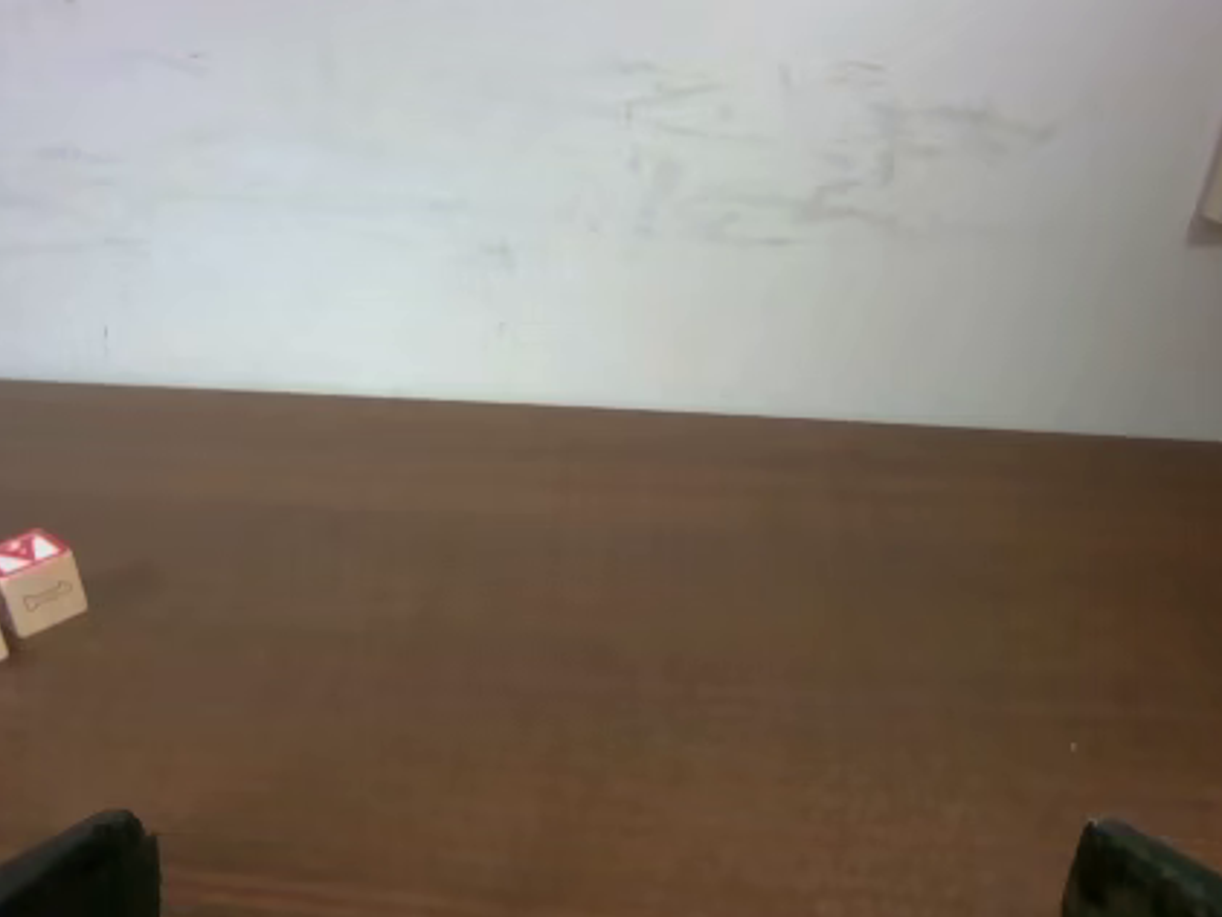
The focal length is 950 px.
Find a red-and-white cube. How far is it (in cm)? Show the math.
Position in the image: (24, 567)
Edge pixels: (13, 537), (46, 624)
Span in the image = √((46 − 13)² + (624 − 537)²) = 93 px
Real span ≈ 4.0 cm
Depth = focal length × real span ÷ span in the image = 950 × 4.0 ÷ 93 = 40.9 cm
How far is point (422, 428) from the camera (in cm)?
59.4
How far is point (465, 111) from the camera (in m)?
0.548
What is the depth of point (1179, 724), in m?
0.379
